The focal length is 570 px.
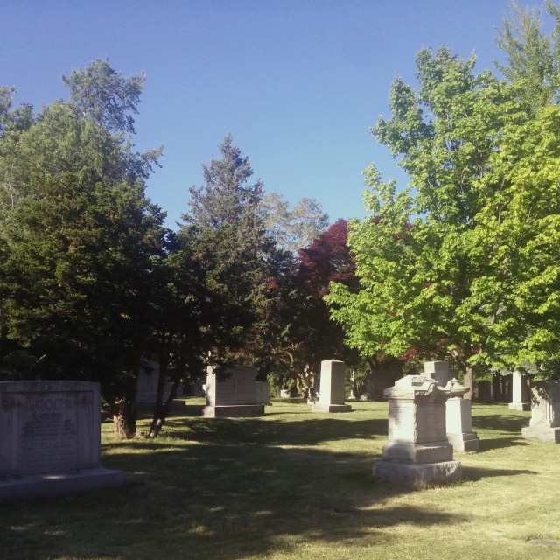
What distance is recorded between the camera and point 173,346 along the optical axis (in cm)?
1560

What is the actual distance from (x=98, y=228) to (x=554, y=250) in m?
12.1

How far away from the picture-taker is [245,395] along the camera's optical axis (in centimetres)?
2316

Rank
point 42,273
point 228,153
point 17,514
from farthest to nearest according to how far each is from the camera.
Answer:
1. point 228,153
2. point 42,273
3. point 17,514

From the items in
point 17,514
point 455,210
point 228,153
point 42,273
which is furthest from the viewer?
point 228,153

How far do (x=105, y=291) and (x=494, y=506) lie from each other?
9.40 meters

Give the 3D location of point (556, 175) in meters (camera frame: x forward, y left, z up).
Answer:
(15.07, -7.30, 2.76)

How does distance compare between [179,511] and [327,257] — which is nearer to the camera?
[179,511]

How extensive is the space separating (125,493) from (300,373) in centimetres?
2882

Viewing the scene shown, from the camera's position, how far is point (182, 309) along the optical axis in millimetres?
15016

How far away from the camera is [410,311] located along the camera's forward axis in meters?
16.9

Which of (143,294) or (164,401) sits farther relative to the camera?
(164,401)

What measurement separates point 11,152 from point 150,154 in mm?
9829

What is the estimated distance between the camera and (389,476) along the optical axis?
9.55 metres

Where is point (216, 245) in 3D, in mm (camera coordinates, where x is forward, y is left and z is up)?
(20922, 2321, 1265)

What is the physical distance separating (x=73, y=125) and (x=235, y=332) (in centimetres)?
2598

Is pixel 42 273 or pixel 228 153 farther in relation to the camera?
pixel 228 153

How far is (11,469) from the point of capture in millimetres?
8109

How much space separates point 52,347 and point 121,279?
8.16 ft

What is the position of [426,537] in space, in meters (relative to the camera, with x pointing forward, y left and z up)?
(6.26, -1.60, -2.82)

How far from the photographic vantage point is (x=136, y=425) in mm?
18500

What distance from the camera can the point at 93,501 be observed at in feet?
26.1

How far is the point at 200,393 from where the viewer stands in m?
43.5
